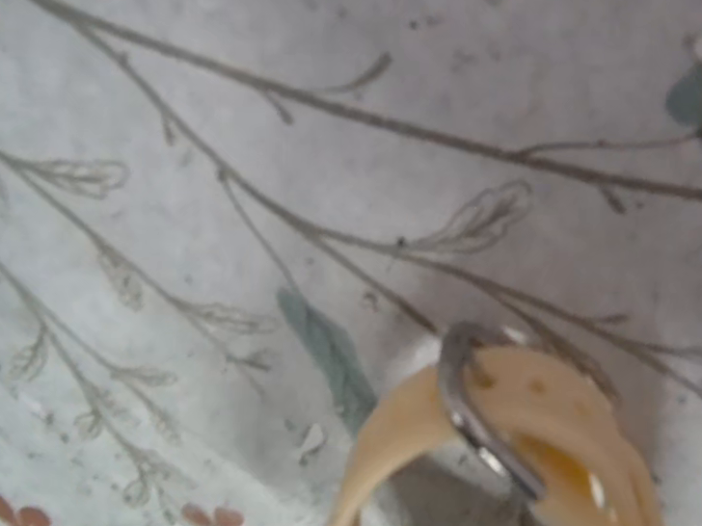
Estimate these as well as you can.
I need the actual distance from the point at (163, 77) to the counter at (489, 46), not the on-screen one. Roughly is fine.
4cm
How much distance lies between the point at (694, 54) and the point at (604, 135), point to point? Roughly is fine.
1cm
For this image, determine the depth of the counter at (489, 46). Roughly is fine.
6cm
